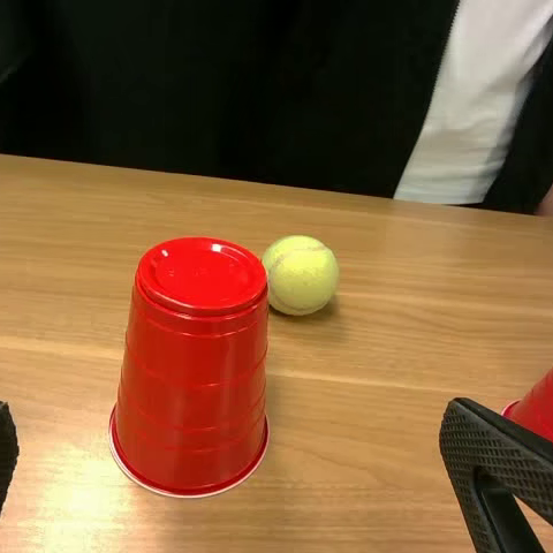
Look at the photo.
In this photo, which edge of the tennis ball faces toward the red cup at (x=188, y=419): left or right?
Left.
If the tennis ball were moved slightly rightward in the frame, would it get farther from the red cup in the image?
Yes.
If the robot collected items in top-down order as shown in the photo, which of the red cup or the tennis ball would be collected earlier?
The tennis ball.
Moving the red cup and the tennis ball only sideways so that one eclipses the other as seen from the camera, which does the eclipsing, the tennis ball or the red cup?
The red cup.
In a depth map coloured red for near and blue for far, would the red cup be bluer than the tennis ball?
No.
